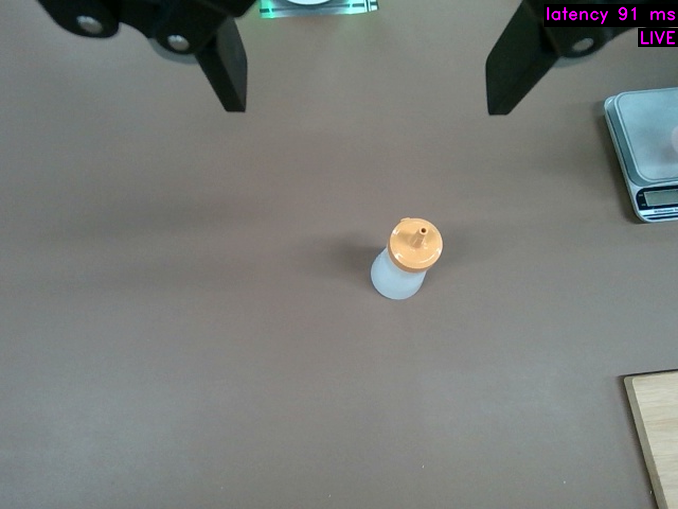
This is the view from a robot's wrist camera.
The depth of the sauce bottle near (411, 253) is 41 cm.
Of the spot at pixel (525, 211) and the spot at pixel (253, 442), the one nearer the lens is the spot at pixel (253, 442).
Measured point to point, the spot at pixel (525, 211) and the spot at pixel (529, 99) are 19 cm apart.
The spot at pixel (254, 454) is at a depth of 50 cm.
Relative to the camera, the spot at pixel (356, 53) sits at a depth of 65 cm.
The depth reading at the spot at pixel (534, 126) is 62 cm.
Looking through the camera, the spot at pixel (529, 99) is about 64 cm away.
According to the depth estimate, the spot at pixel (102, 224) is 57 cm from the camera.
